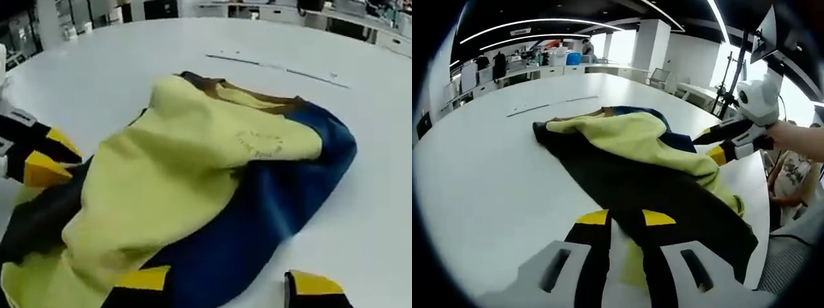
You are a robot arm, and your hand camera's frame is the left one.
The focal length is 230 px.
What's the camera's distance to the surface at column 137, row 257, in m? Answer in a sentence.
From where the picture was taken, the surface at column 137, row 257 is about 0.116 meters away.

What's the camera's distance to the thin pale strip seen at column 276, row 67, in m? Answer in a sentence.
From where the picture was taken, the thin pale strip seen at column 276, row 67 is about 0.380 meters away.

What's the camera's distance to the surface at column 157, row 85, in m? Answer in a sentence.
From where the picture was taken, the surface at column 157, row 85 is about 0.227 meters away.

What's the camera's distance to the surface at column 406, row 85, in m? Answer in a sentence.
From where the picture was taken, the surface at column 406, row 85 is about 0.344 meters away.

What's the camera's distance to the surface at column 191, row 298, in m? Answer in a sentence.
From where the picture was taken, the surface at column 191, row 298 is about 0.109 meters away.

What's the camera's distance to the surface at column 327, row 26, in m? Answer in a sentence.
From where the picture was taken, the surface at column 327, row 26 is about 2.468 meters away.

